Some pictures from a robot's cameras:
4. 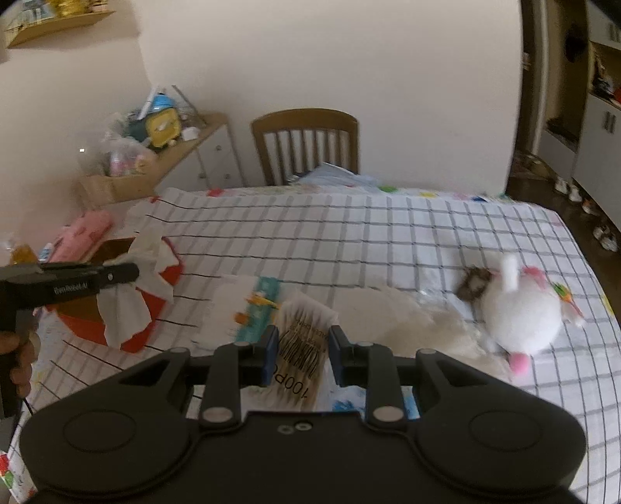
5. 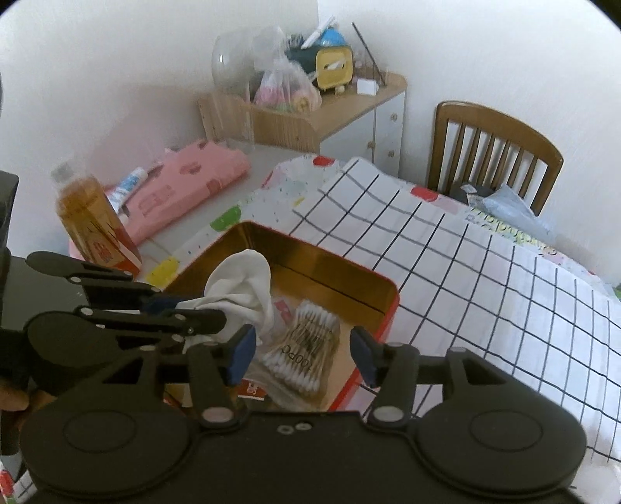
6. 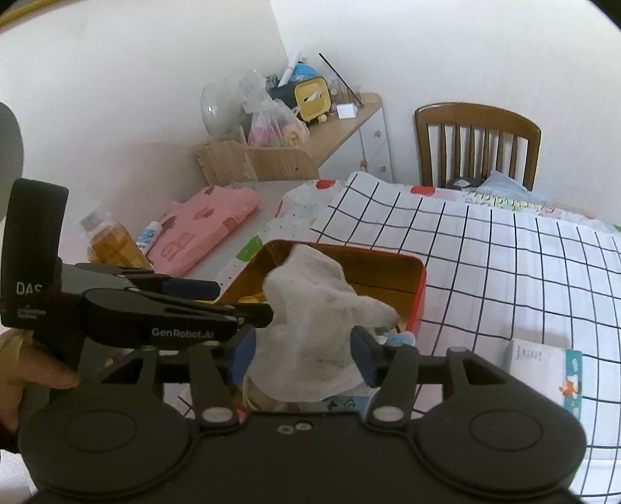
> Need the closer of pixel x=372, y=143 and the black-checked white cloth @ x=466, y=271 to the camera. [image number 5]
the black-checked white cloth @ x=466, y=271
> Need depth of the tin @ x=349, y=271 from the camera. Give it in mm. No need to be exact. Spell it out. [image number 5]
two hundred sixty millimetres
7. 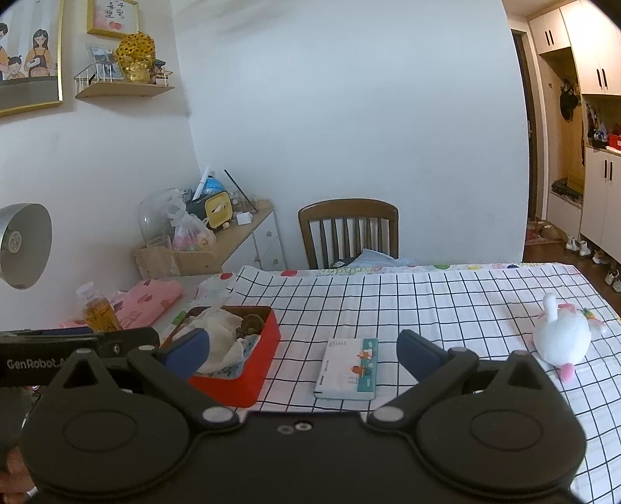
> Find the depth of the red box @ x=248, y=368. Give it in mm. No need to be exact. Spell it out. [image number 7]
three hundred ninety-one millimetres
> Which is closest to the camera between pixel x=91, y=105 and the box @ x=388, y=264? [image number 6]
the box @ x=388, y=264
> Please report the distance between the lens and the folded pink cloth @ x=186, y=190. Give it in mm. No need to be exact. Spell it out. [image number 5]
four hundred thirty-eight millimetres
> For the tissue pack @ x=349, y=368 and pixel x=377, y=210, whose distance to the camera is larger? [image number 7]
pixel x=377, y=210
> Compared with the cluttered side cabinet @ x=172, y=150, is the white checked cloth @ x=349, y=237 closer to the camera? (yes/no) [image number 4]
yes
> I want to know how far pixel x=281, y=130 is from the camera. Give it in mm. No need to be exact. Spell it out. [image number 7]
one thousand two hundred thirteen millimetres
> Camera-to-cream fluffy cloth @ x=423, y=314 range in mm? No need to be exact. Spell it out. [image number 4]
three hundred twenty-three millimetres
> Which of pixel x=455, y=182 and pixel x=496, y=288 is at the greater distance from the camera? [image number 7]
pixel x=455, y=182
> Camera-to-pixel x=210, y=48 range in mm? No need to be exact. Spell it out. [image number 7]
one thousand sixty-four millimetres
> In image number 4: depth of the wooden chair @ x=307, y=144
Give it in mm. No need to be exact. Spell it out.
one thousand one hundred thirty-five millimetres
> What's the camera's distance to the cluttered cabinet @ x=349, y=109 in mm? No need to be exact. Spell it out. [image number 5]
six hundred thirty-nine millimetres
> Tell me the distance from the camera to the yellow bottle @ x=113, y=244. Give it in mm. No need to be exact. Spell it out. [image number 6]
two hundred ninety-one millimetres
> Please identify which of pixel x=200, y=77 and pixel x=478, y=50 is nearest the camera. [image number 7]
pixel x=478, y=50
